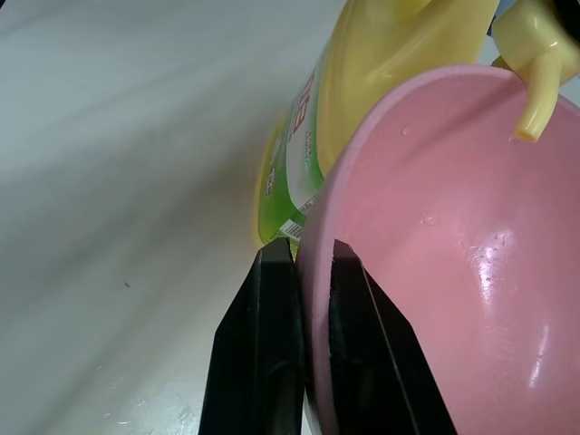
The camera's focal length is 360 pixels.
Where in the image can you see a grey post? grey post not visible
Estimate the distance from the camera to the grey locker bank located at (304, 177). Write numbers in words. no grey locker bank in this image
Depth of the surface at (487, 326) from the viewer? Write numbers in words. six inches
How far away does the bowl located at (444, 246) sit from the point where this was shot? Write numbers in words. six inches
